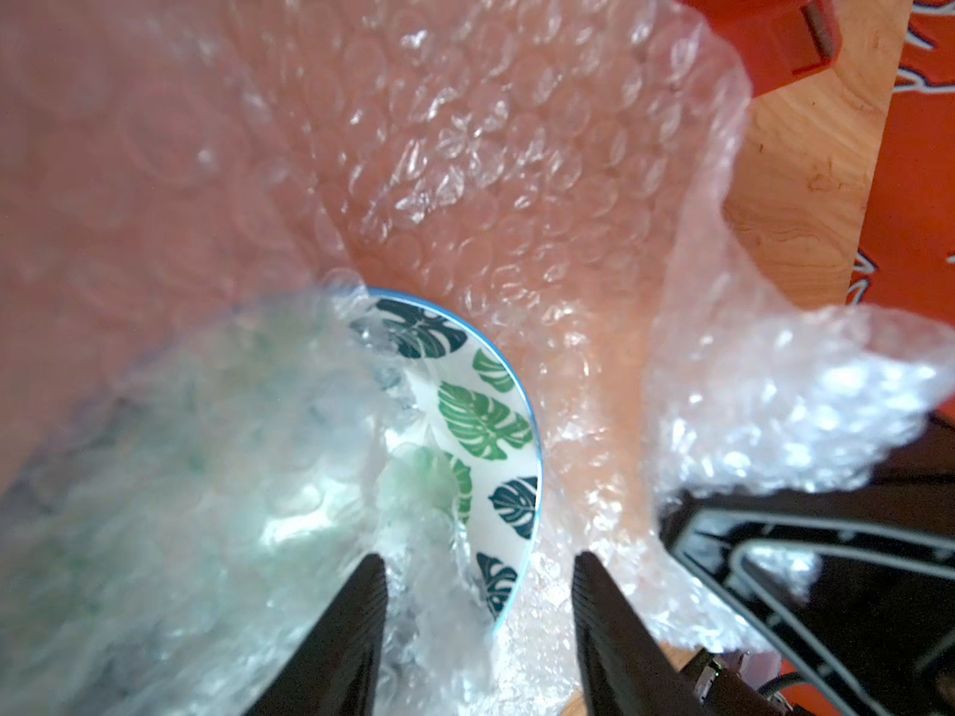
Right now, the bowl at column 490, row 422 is 66 millimetres from the gripper tips.
